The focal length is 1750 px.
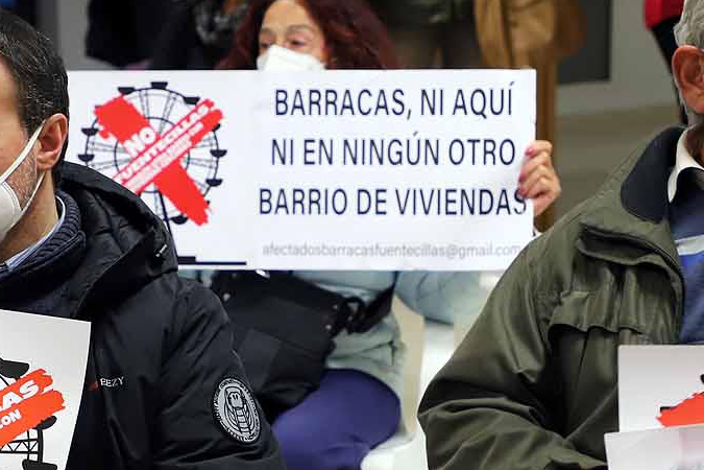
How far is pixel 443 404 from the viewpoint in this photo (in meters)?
2.24

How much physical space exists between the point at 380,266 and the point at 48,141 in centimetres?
105

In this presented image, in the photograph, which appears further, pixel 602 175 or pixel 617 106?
pixel 617 106

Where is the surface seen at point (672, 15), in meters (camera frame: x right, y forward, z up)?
(1.03, 5.70, 0.71)

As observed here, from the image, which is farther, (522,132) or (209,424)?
(522,132)

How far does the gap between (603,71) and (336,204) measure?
642 cm

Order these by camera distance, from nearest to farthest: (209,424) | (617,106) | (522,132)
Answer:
(209,424)
(522,132)
(617,106)

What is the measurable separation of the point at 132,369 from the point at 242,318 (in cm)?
117

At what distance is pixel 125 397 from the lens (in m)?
1.99

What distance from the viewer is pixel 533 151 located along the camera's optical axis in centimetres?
308

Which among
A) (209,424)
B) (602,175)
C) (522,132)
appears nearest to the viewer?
(209,424)

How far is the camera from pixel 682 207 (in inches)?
89.1

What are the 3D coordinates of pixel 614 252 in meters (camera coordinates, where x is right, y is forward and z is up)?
(0.33, 2.19, -0.02)

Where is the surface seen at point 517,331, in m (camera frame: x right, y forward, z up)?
(0.21, 2.23, -0.12)

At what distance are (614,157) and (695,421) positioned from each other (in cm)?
624

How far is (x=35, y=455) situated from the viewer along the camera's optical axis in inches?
76.6

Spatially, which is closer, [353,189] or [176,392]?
[176,392]

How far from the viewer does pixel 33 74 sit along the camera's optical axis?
2151mm

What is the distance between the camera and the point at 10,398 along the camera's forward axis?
6.42ft

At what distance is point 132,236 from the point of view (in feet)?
7.02

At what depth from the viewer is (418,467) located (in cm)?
311

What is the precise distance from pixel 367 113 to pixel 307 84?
0.12 meters

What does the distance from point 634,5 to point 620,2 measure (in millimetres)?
94
